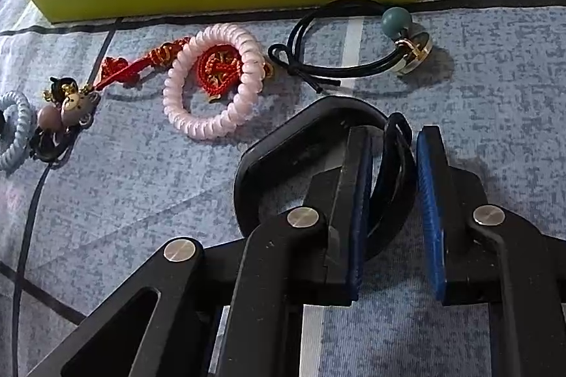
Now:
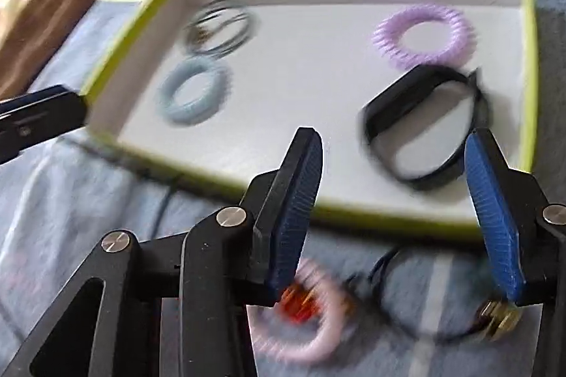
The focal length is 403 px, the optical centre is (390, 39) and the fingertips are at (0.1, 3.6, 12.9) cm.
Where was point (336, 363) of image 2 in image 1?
[257, 132]
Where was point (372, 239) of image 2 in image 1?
[291, 15]
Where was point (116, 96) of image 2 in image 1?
out of view
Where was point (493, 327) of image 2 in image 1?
[408, 58]
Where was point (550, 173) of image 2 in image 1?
out of view
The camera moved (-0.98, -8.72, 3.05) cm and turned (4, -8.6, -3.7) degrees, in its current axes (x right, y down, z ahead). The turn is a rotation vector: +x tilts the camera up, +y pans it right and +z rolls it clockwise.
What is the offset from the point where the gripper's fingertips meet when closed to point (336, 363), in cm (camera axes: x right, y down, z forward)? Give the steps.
Match in image 1: (257, 132)
Lens distortion: too large to triangulate
Depth by eye ~ 12.2 cm
Right of the camera ~ -2.2 cm
Down from the camera ~ 13.1 cm
From the fingertips = (right, down, depth) - fingertips = (-2.2, 13.1, 12.2) - (0.1, 3.6, 12.9) = (-2.3, 9.5, -0.7) cm
Between the fingers? no
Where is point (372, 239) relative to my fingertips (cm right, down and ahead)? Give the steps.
Match in image 1: (291, 15)
Lens distortion: too large to triangulate
Depth by eye ~ 15.9 cm
Right of the camera ~ -0.8 cm
Down from the camera ~ 8.7 cm
From the fingertips = (right, down, depth) - fingertips = (-0.8, 8.7, 15.9) - (0.1, 3.6, 12.9) = (-0.9, 5.1, 3.0) cm
Between the fingers? no
